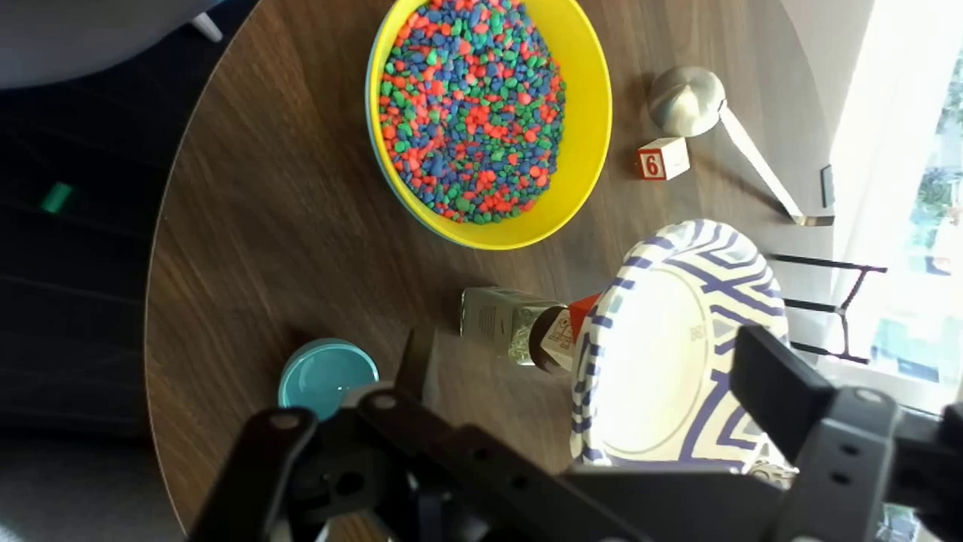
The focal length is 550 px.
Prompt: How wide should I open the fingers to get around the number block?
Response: Roughly 4.2 centimetres

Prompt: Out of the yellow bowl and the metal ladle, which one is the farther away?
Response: The metal ladle

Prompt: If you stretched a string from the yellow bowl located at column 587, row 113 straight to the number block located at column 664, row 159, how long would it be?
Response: Roughly 12.2 centimetres

